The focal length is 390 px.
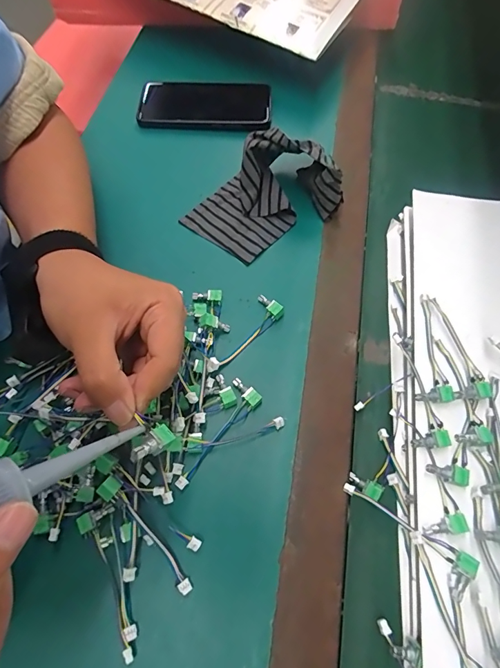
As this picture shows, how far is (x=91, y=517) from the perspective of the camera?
0.280 meters

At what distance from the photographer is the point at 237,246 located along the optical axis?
409 mm

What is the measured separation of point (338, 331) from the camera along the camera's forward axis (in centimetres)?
37.6

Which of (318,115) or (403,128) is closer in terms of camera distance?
(318,115)

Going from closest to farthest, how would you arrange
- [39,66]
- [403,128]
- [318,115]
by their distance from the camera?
[39,66] → [318,115] → [403,128]

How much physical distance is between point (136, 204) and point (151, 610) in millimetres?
491

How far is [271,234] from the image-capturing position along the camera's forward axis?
0.418 meters

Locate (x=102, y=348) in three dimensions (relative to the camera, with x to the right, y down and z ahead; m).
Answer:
(-0.085, 0.009, 0.227)

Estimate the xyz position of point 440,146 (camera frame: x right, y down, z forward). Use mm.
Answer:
(256, -252, 528)

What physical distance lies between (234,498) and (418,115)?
21.99 inches

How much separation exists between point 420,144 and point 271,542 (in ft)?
1.704

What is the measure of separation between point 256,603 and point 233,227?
13.11 inches

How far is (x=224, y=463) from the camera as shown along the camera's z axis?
31.3 centimetres

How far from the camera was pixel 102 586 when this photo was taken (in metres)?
0.268

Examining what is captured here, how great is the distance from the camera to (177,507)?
0.960 ft

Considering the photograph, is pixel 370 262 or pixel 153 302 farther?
pixel 370 262

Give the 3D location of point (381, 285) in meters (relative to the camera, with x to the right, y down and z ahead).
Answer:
(0.139, -0.051, 0.413)

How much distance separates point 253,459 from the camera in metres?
0.314

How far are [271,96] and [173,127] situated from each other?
0.136 meters

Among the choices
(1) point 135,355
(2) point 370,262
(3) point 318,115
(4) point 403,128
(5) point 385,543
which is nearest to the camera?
(1) point 135,355

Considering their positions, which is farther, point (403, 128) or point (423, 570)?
point (403, 128)

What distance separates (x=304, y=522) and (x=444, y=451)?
4.62 inches

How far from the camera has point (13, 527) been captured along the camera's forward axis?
0.141 meters
